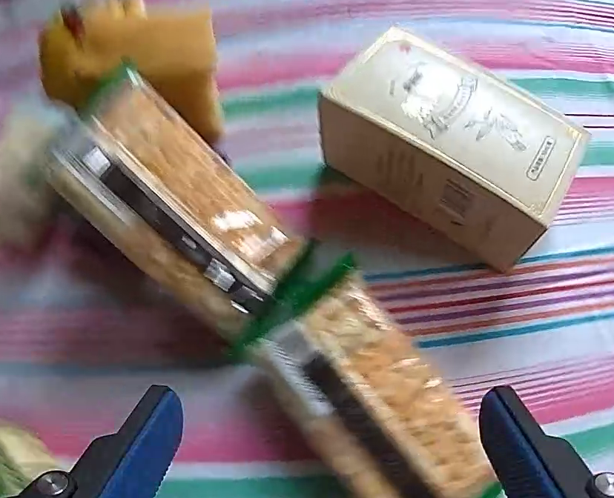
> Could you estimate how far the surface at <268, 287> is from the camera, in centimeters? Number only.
17.0
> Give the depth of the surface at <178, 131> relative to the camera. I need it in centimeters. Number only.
15.6
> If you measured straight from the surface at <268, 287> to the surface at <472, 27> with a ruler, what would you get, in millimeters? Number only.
200
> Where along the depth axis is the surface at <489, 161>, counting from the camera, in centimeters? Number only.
15.3
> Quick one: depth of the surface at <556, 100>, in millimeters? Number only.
219
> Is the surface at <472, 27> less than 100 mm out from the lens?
no
